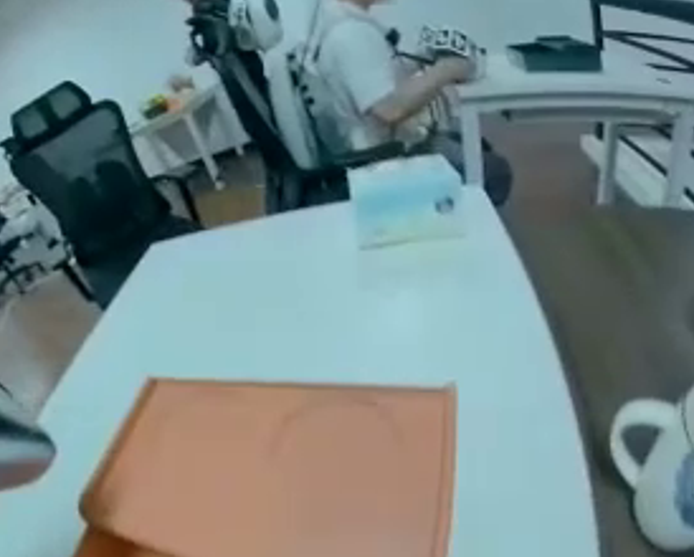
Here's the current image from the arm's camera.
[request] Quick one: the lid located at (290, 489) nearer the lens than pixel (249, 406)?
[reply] yes
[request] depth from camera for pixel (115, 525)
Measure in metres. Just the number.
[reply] 0.186
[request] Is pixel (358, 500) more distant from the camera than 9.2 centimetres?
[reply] yes
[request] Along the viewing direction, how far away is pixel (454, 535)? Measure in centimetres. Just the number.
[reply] 23.5
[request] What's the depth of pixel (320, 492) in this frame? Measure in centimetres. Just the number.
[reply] 20.3
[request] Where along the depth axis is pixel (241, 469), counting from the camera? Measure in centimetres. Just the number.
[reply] 21.9
